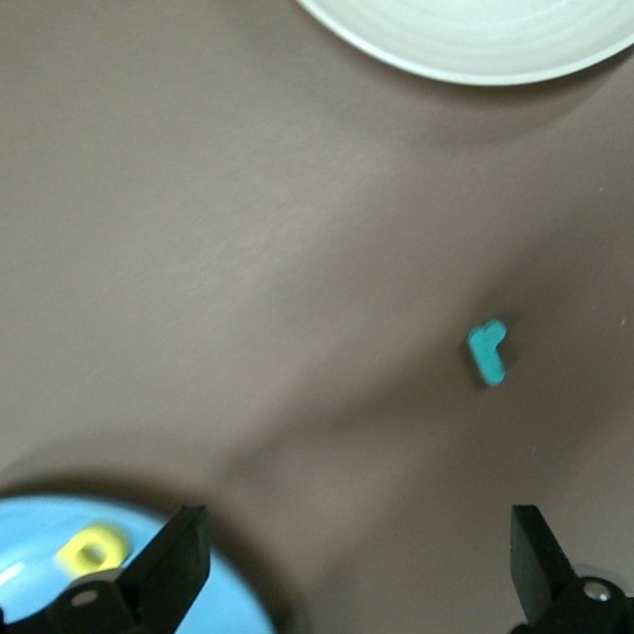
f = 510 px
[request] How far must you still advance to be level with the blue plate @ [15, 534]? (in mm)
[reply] 56 mm
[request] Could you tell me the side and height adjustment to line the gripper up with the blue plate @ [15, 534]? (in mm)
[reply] left by 157 mm, down by 36 mm
